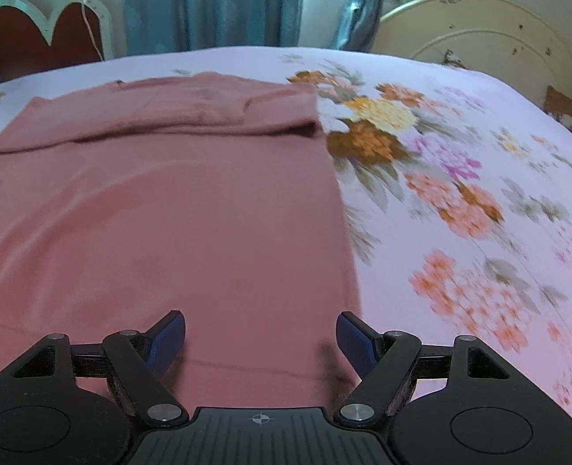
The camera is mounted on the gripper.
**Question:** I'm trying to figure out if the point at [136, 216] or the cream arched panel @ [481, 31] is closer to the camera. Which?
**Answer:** Of the point at [136, 216] and the cream arched panel @ [481, 31], the camera is closer to the point at [136, 216].

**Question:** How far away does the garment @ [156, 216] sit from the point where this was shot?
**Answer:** The depth at the garment @ [156, 216] is 25.6 centimetres.

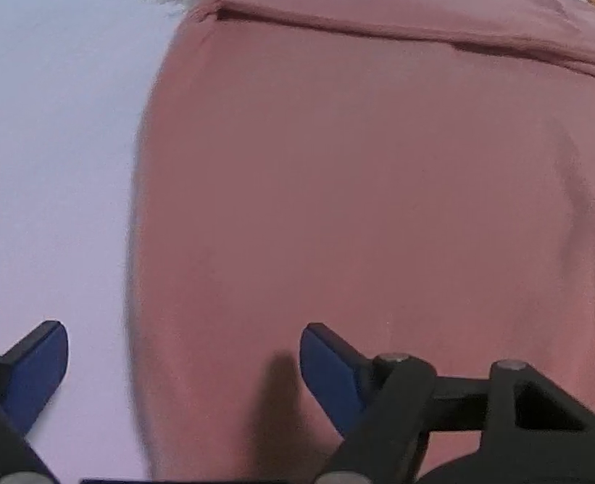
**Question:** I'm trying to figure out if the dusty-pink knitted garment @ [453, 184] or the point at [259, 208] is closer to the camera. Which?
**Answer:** Of the dusty-pink knitted garment @ [453, 184] and the point at [259, 208], the camera is closer to the point at [259, 208].

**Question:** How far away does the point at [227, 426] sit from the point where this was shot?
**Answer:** The depth at the point at [227, 426] is 15.1 centimetres.

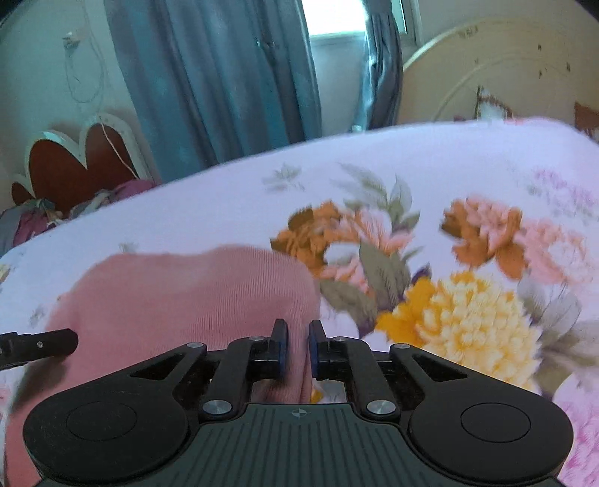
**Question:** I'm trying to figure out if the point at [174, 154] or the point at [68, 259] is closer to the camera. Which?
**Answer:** Of the point at [174, 154] and the point at [68, 259], the camera is closer to the point at [68, 259].

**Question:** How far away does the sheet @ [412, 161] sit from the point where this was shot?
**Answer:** The depth at the sheet @ [412, 161] is 31.8 centimetres.

